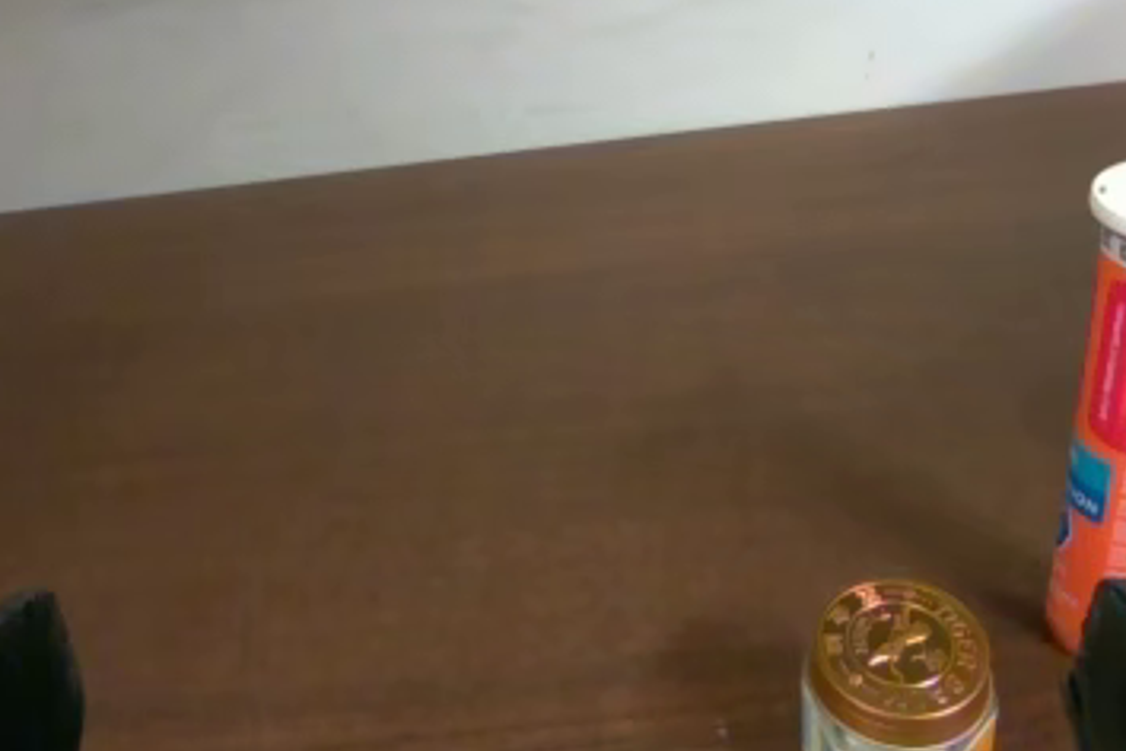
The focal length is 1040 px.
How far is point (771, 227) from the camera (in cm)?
51.3
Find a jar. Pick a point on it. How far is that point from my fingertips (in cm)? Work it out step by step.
Where the fingertips would meet: at (577, 643), depth ~ 9.5 cm
Jar: at (901, 704), depth ~ 21.6 cm
Ahead = object depth - fingertip depth = 21.6 - 9.5 = 12.1 cm
Right of the fingertips ~ 6.7 cm
Down from the fingertips ~ 5.6 cm
Total distance = sqrt(ahead**2 + right**2 + down**2) = sqrt(12.1**2 + 6.7**2 + 5.6**2) = 14.9 cm
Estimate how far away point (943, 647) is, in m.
0.226
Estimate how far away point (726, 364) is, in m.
0.419
